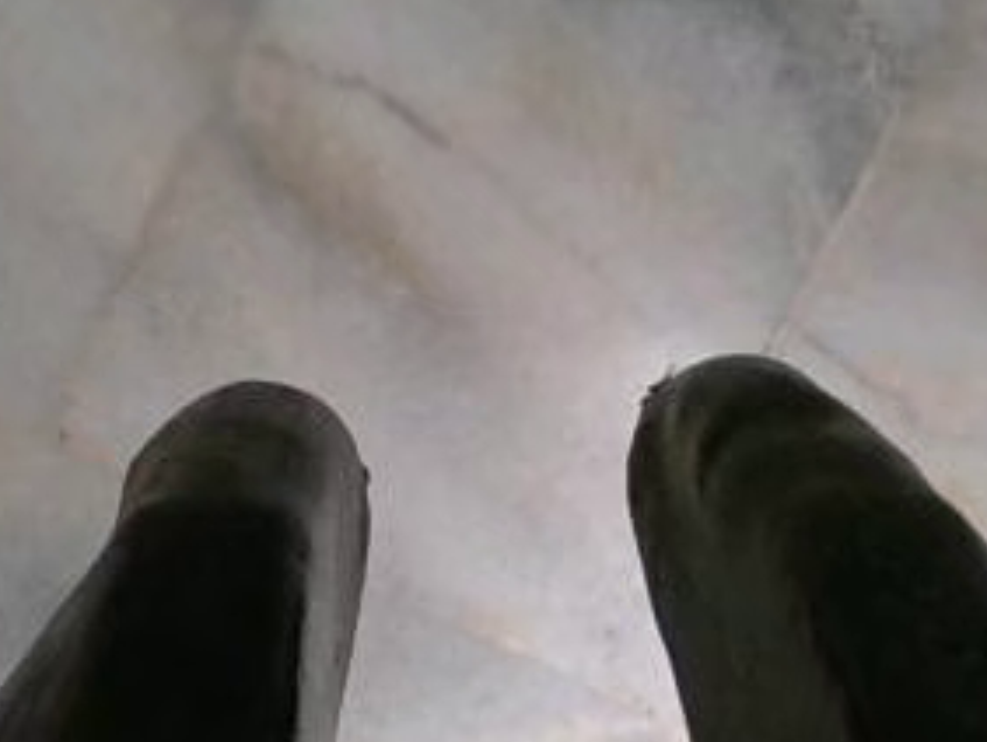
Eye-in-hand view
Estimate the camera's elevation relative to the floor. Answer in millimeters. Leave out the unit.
653

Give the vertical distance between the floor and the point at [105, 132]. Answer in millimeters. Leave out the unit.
0

